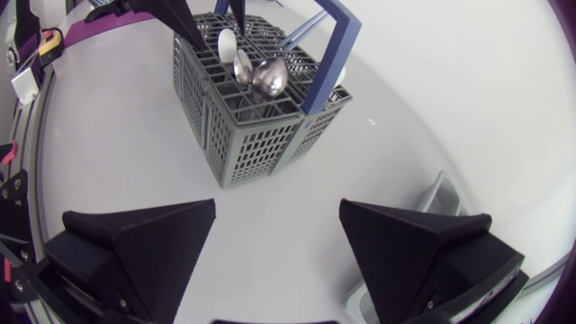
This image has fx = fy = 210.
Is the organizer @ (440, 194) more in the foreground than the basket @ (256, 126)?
No
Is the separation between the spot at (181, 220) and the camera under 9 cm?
Yes
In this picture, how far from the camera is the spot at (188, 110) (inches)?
9.9
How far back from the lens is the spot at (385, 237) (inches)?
2.4
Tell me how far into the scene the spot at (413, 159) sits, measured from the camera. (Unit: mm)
412
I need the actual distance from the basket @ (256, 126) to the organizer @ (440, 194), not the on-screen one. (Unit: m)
0.434
